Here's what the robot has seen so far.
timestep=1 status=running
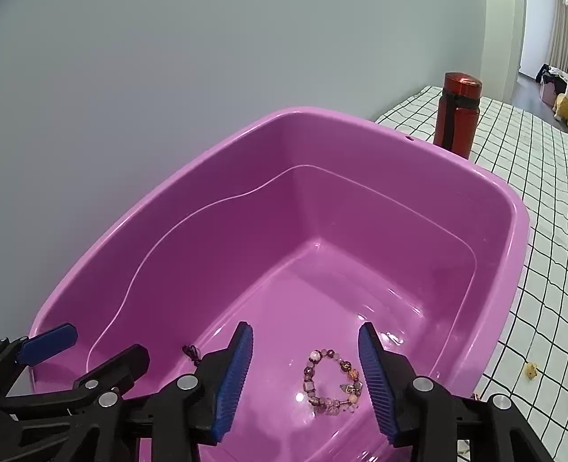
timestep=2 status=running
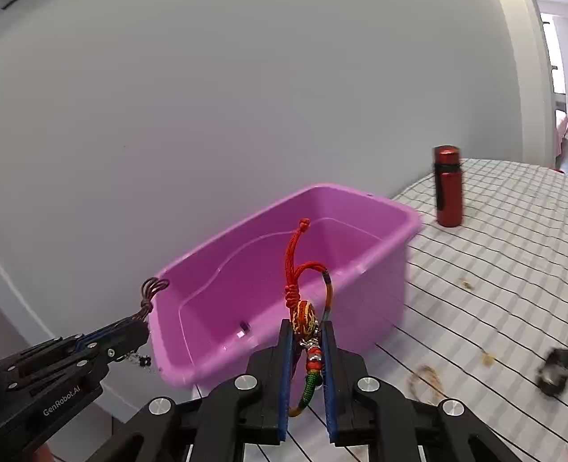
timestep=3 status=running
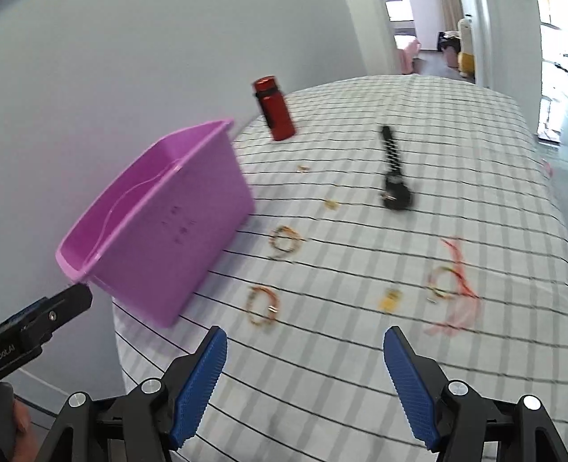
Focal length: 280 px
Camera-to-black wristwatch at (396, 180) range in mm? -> About 384 millimetres.
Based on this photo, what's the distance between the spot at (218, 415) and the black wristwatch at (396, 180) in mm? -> About 409 millimetres.
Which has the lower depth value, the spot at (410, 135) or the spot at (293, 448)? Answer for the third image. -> The spot at (293, 448) is closer.
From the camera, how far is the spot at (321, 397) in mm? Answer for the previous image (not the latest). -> Roughly 337 millimetres.
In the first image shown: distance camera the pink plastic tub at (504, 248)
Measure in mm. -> The pink plastic tub at (504, 248) sits about 119 millimetres away.
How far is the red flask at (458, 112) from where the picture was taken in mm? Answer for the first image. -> 339 millimetres from the camera.
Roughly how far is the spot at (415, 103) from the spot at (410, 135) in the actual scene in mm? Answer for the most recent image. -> I get 226 millimetres.
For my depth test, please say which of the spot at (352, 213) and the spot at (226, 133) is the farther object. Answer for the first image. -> My answer is the spot at (226, 133).
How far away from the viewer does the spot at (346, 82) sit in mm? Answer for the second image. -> Roughly 576 millimetres.
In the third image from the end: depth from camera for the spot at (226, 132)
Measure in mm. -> Estimated at 340 millimetres.
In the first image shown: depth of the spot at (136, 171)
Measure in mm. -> Somewhere near 276 millimetres.
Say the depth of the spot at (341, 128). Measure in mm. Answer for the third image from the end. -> Estimated at 237 millimetres.
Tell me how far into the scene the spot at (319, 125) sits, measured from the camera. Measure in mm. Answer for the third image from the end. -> Close to 252 millimetres.
